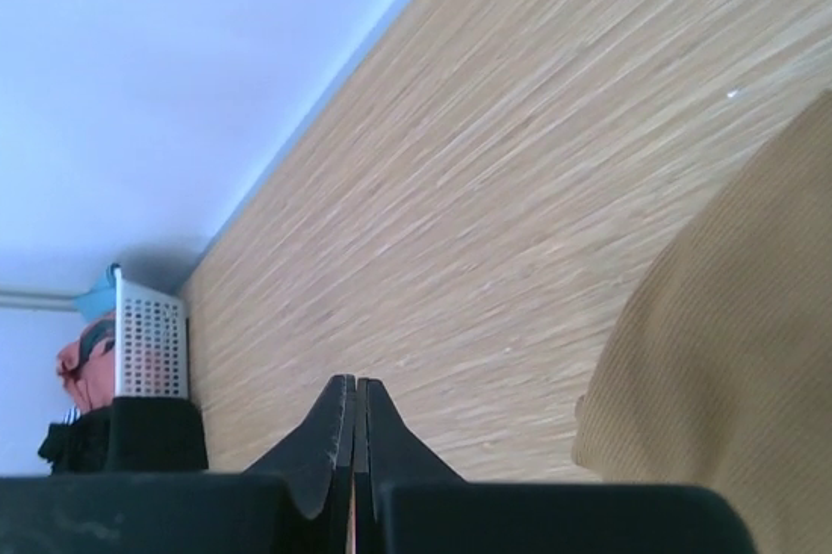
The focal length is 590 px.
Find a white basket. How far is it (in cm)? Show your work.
Pixel: (150, 318)
Edges: (152, 289), (152, 395)
Apparent size = 395 − 289 = 106 px
Physical size ≈ 15.4 cm
Depth = focal length × physical size ÷ apparent size = 590 × 15.4 ÷ 106 = 85.7 cm
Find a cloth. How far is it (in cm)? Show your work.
Pixel: (86, 371)
Edges: (85, 329), (85, 410)
Apparent size = 410 − 329 = 81 px
Physical size ≈ 12.3 cm
Depth = focal length × physical size ÷ apparent size = 590 × 12.3 ÷ 81 = 89.6 cm
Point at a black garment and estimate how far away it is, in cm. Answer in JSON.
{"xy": [73, 447], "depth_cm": 84.3}
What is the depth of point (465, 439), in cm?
35.8
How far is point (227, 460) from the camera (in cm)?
70.3
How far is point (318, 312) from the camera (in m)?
0.531
